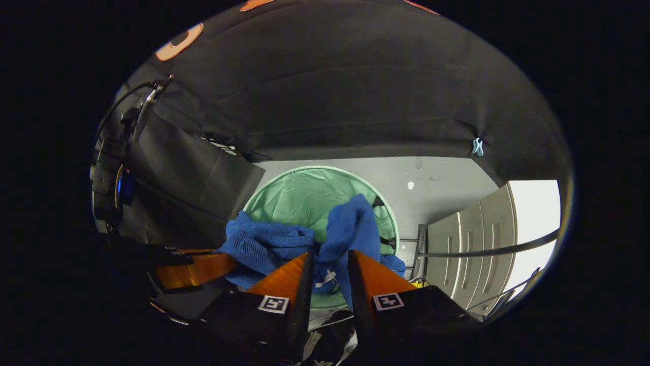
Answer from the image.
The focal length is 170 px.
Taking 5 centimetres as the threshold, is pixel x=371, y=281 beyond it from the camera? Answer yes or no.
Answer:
yes
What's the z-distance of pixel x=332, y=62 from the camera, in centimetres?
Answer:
about 39.2 centimetres
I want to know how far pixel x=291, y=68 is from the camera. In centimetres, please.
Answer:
about 41.0 centimetres
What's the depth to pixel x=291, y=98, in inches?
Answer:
about 21.8 inches
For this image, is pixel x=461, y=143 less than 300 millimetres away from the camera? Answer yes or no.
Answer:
no
